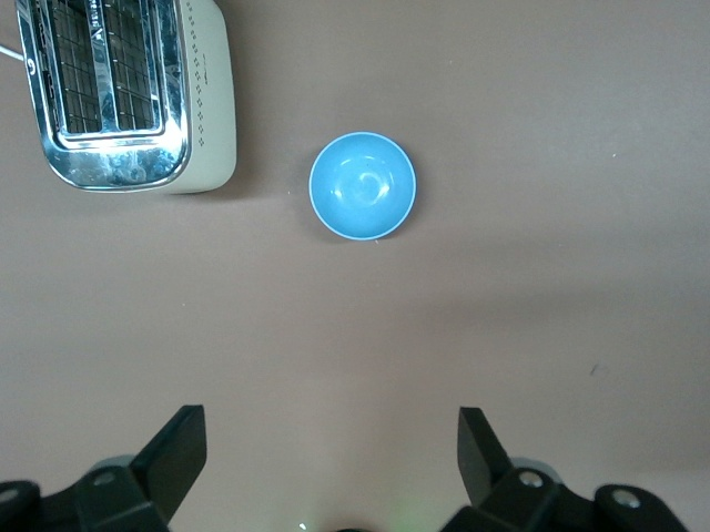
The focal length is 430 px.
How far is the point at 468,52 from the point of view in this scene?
56.3cm

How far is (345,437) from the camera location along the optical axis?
2.166ft

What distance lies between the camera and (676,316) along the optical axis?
617 mm

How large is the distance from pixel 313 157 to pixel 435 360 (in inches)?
13.42

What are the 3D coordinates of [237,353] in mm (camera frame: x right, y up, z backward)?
(-180, -123, -640)

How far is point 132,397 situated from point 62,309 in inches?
6.56

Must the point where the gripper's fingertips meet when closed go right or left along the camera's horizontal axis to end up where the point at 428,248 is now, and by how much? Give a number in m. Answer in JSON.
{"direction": "right", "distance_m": 0.110}

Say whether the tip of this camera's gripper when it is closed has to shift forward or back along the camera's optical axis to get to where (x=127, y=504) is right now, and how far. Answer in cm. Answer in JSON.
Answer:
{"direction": "back", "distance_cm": 6.7}

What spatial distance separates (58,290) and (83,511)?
65.6 centimetres

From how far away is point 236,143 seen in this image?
23.16 inches

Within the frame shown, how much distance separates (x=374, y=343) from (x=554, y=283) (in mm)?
272

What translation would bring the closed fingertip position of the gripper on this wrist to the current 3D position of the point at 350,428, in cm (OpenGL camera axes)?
(-0.3, -17.9, -49.3)

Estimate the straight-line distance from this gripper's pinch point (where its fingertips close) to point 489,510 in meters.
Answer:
0.080

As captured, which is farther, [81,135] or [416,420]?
[416,420]

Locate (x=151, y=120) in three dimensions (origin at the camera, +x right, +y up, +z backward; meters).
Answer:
(-0.214, 0.156, -0.441)

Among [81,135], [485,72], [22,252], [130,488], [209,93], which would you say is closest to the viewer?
[130,488]

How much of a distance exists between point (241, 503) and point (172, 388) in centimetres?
21.9

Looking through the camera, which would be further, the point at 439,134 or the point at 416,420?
the point at 416,420

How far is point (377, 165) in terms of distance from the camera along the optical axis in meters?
0.566

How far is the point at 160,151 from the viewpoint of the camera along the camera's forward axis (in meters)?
0.420

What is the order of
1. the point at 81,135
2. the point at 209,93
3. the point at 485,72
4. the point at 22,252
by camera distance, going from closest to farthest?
the point at 81,135
the point at 209,93
the point at 485,72
the point at 22,252

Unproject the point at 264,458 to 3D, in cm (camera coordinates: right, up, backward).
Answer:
(-14.7, -29.4, -67.0)

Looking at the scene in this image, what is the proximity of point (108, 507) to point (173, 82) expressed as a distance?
1.351 feet

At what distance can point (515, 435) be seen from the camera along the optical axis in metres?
0.654

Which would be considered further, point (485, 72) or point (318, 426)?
point (318, 426)

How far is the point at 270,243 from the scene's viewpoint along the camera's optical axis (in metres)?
0.612

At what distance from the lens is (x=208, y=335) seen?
637 mm
